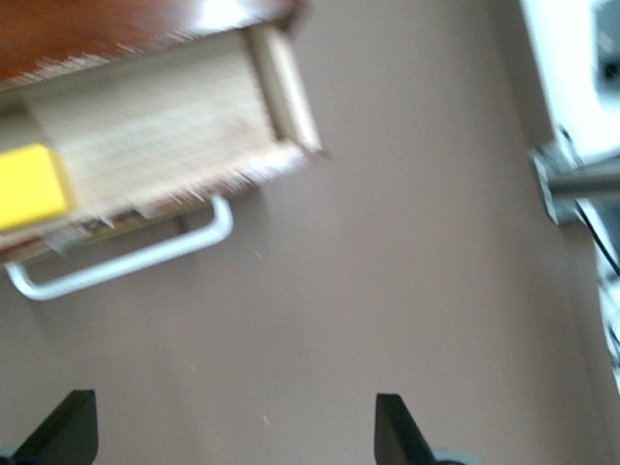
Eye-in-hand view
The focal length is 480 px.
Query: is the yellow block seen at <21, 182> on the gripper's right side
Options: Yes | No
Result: No
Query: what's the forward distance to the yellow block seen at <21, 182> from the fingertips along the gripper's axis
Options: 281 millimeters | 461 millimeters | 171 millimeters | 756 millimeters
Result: 171 millimeters
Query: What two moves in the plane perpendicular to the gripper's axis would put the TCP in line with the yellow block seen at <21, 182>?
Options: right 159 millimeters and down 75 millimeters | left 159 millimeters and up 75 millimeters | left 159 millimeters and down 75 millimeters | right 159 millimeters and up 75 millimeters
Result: left 159 millimeters and up 75 millimeters
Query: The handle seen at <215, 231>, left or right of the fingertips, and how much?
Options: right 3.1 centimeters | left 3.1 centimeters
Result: left 3.1 centimeters
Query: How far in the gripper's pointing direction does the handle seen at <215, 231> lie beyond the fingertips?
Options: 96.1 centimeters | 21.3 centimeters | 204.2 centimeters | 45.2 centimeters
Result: 21.3 centimeters
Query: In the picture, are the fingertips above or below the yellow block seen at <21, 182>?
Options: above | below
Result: below
